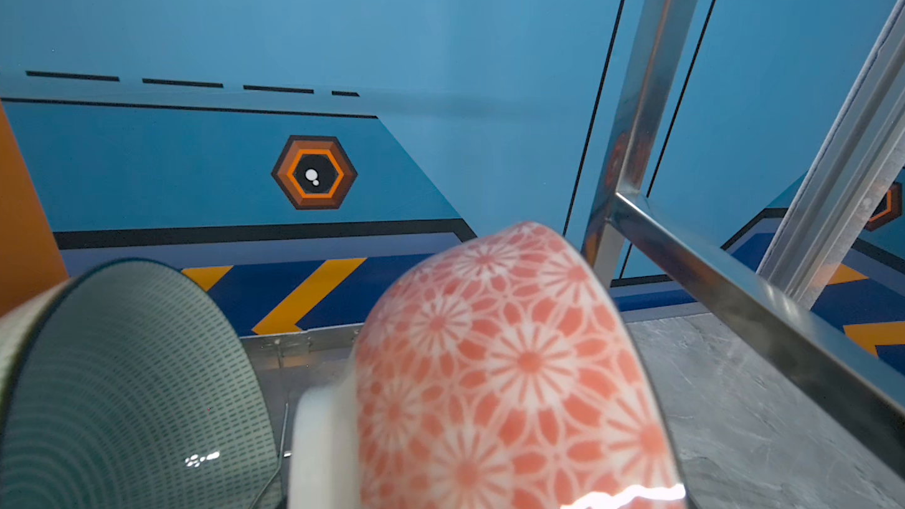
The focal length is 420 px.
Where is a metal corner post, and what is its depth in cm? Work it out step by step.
Pixel: (653, 76)
Opposite edges: (625, 78), (669, 91)
Size in the image = √((669 - 625)² + (91 - 78)²) = 46 px
Real size ≈ 1.6 cm
Depth = focal length × real size / size in the image = 420 × 1.6 / 46 = 14.6 cm
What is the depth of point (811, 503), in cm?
24.1
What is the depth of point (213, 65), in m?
0.213
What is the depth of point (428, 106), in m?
0.257
